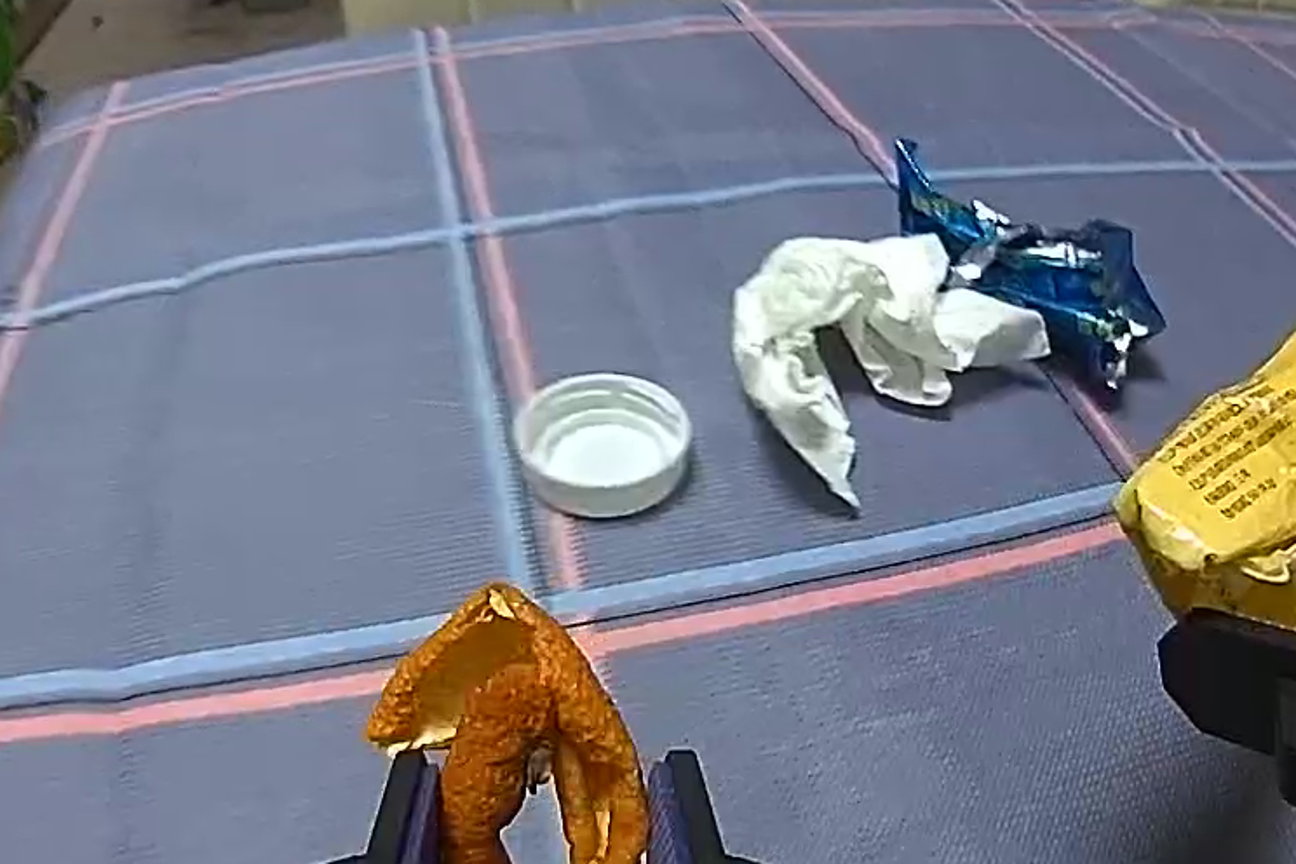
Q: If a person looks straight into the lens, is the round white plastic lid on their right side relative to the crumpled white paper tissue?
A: yes
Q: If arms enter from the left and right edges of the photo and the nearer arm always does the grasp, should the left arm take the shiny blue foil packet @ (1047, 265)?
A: no
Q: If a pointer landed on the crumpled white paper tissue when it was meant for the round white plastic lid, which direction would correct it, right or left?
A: left
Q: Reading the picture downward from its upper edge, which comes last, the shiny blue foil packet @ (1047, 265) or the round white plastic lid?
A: the round white plastic lid
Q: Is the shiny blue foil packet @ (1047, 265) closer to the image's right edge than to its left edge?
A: yes
